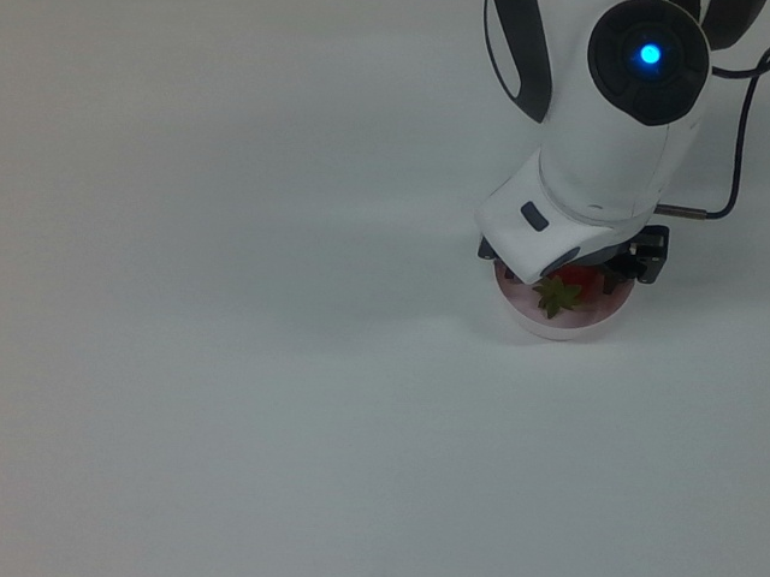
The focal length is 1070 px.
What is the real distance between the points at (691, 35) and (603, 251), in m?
0.210
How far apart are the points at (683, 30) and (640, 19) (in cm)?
2.5
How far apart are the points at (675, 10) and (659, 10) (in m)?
0.010
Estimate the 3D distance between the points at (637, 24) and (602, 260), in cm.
22.9
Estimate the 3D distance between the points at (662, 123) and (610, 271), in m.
0.264
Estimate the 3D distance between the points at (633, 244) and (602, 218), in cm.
13.7
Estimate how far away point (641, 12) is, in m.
0.590
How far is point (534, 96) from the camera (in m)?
0.657
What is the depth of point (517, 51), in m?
0.645
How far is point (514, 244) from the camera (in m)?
0.713
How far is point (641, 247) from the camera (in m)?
0.824
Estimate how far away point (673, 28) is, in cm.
59.0
